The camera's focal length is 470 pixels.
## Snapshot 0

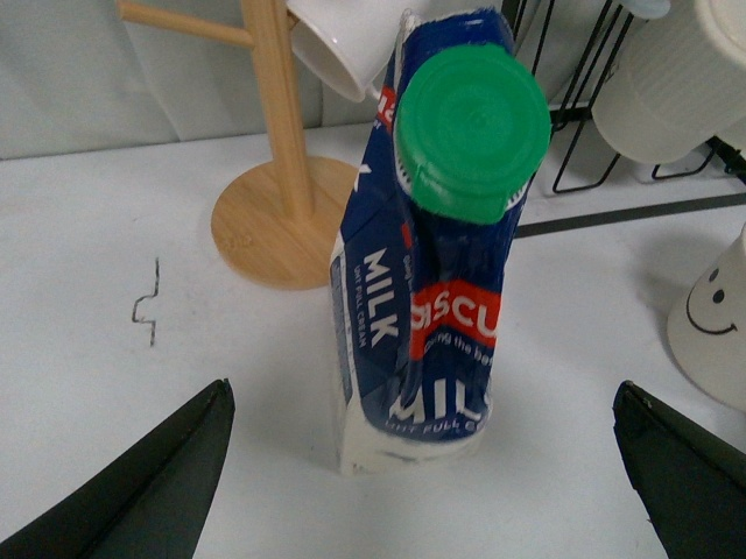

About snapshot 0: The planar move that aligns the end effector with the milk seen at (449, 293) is 0.4 inches right and 0.5 inches up.
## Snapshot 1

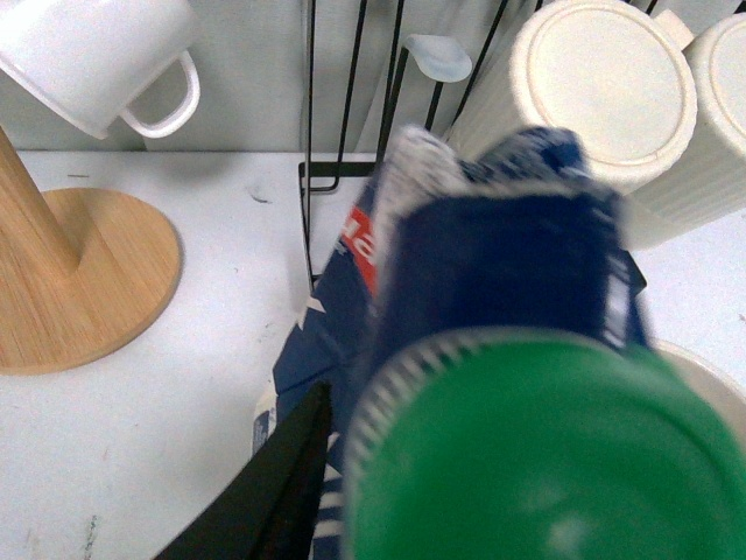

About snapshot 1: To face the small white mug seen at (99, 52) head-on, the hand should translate 4.3 inches left and 2.3 inches up.
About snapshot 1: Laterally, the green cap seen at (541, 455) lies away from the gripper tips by 0.6 inches right.
